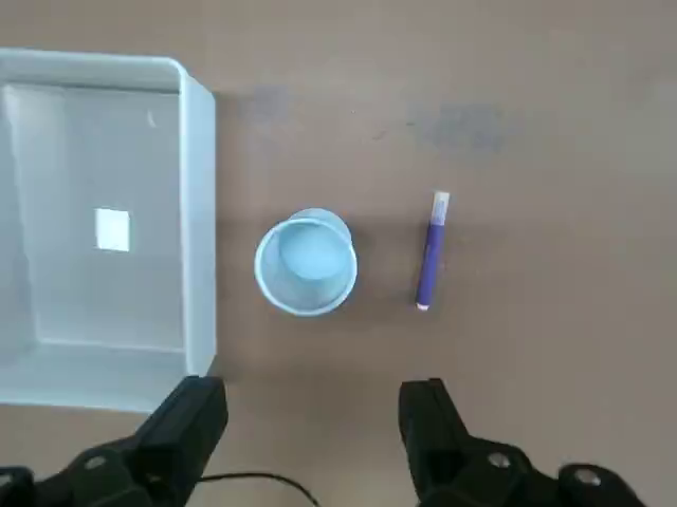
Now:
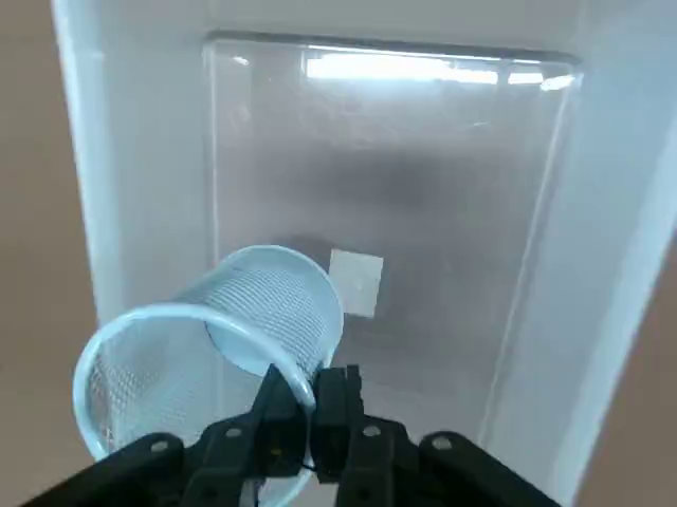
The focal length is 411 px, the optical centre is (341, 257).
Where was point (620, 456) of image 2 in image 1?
[296, 334]
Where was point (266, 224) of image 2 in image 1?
[54, 195]
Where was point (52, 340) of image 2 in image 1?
out of view
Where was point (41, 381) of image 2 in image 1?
out of view
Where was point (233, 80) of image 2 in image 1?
[23, 108]
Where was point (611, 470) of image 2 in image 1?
[294, 344]
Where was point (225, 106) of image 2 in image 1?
[20, 123]
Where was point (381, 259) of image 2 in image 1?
[126, 212]
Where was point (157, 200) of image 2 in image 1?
out of view
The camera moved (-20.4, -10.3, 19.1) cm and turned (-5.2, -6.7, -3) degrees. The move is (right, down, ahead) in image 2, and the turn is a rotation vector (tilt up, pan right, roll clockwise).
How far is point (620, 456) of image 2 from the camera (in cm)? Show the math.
Match in image 1: (296, 334)
Lens distortion: small
With the camera's turn undone = (296, 334) rotated by (5.2, 6.7, 3) degrees = (342, 294)
Disparity in x = 342 - 620 = -278 px
Pixels from centre = 342 - 341 = 1 px
Depth = (focal length * move right - pixels from centre * move ahead) / disparity = (411 * (-20.4) - 1 * 19.1) / (-278) = (-8384.4 - 19.1) / (-278) = -8403.5 / (-278) = 30.2 cm
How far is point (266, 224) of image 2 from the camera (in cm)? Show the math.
Match in image 1: (54, 195)
Lens distortion: small
With the camera's turn undone = (54, 195) rotated by (5.2, 6.7, 3) degrees = (120, 149)
Disparity in x = 120 - 266 = -146 px
Pixels from centre = 120 - 341 = -221 px
Depth = (focal length * move right - pixels from centre * move ahead) / disparity = (411 * (-20.4) - (-221) * 19.1) / (-146) = (-8384.4 - (-4221.1)) / (-146) = -4163.3 / (-146) = 28.5 cm
